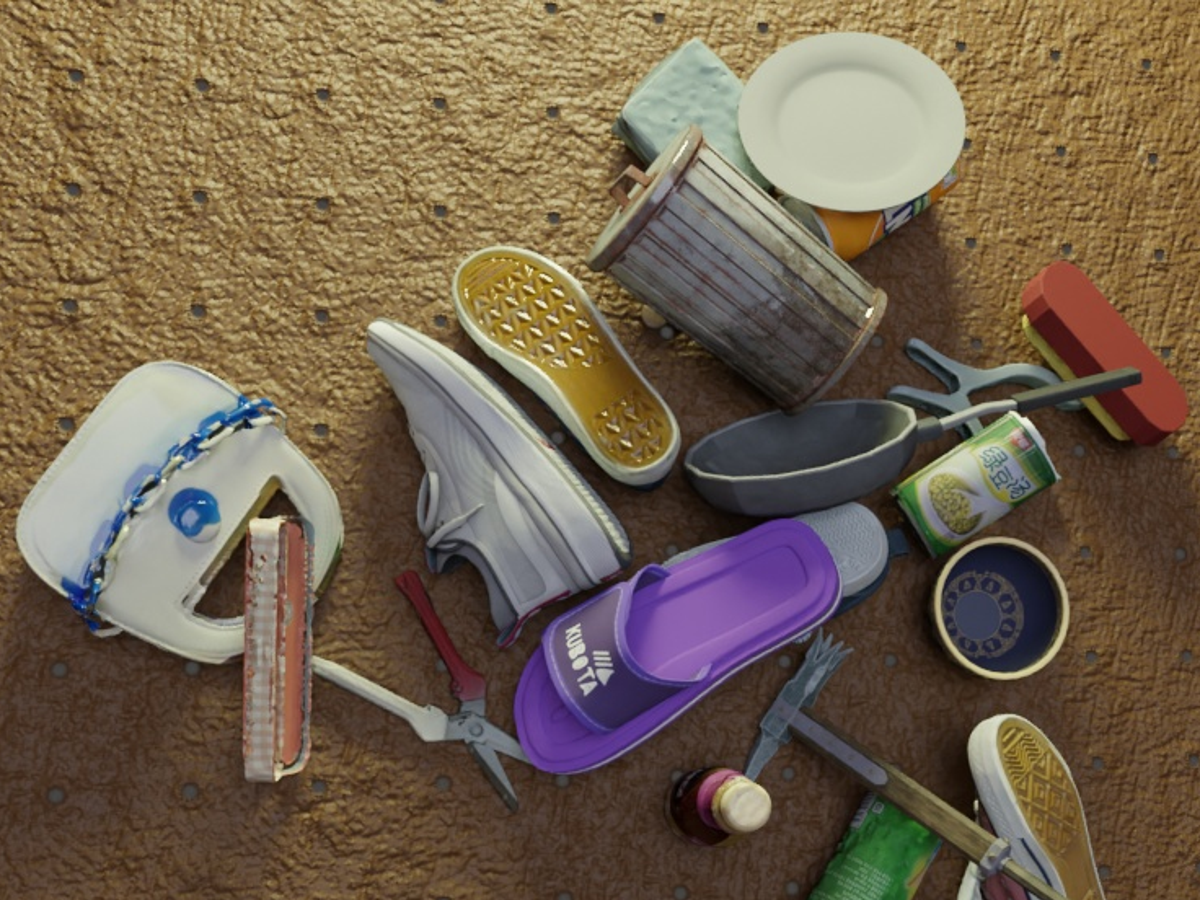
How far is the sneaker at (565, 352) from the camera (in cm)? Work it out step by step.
Edge pixels: (466, 256), (675, 462)
Actual span parallel to the image plane ~ 22.3 cm
Apparent span = sqrt((675 - 466)**2 + (462 - 256)**2) = 293 px
Focal length ~ 1500 px
Distance from the camera = focal length * actual span / apparent span = 1500 * 22.3 / 293 = 114.2 cm
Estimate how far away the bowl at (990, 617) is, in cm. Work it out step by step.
Edge pixels: (998, 537), (998, 680)
Actual span parallel to the image plane ~ 11.5 cm
Apparent span = 680 - 537 = 143 px
Distance from the camera = focal length * actual span / apparent span = 1500 * 11.5 / 143 = 120.6 cm
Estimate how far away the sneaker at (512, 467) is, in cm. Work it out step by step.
Edge pixels: (367, 326), (598, 586)
Actual span parallel to the image plane ~ 25.7 cm
Apparent span = sqrt((598 - 367)**2 + (586 - 326)**2) = 348 px
Distance from the camera = focal length * actual span / apparent span = 1500 * 25.7 / 348 = 110.8 cm
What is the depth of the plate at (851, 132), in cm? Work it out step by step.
Edge pixels: (738, 121), (966, 121)
Actual span parallel to the image plane ~ 18.0 cm
Apparent span = 966 - 738 = 228 px
Distance from the camera = focal length * actual span / apparent span = 1500 * 18.0 / 228 = 118.4 cm
